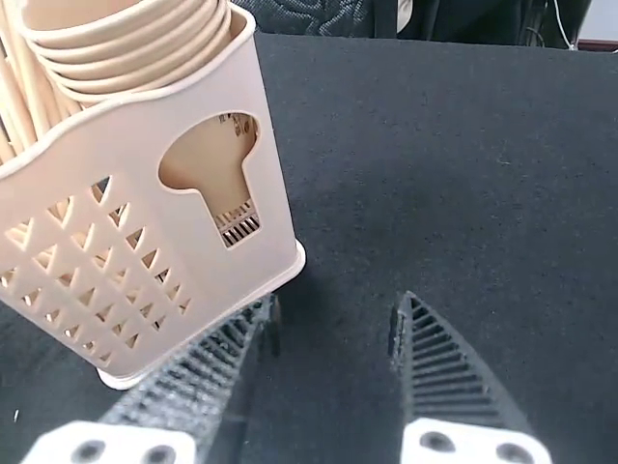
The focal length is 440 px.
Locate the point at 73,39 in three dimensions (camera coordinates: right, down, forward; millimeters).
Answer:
(-72, -58, 138)

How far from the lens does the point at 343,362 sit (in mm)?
232

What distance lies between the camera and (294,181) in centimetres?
31.6

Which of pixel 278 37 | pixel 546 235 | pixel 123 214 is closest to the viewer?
pixel 123 214

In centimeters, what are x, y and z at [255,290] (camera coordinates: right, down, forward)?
(-2.9, 3.8, 25.9)

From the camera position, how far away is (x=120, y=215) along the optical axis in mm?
179

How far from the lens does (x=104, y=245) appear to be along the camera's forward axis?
18.2cm

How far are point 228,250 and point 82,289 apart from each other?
0.226 feet

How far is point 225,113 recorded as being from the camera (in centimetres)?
18.0

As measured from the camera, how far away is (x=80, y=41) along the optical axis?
13.8 centimetres

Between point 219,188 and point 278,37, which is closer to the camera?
point 219,188

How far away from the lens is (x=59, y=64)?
14.7 centimetres

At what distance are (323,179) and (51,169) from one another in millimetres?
192

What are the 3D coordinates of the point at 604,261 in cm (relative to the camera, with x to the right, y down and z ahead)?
(16.7, 2.0, 24.4)

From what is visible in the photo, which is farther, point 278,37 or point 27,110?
point 278,37

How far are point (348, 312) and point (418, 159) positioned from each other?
0.13 metres

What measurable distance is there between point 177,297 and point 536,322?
186 millimetres

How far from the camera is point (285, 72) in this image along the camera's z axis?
0.40 m

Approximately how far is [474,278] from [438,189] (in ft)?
0.23

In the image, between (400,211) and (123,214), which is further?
(400,211)

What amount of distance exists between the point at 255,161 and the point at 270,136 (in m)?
0.01

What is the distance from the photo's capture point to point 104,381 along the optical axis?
245 mm

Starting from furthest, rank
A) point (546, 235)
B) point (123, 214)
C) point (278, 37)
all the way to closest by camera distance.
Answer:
point (278, 37) > point (546, 235) > point (123, 214)
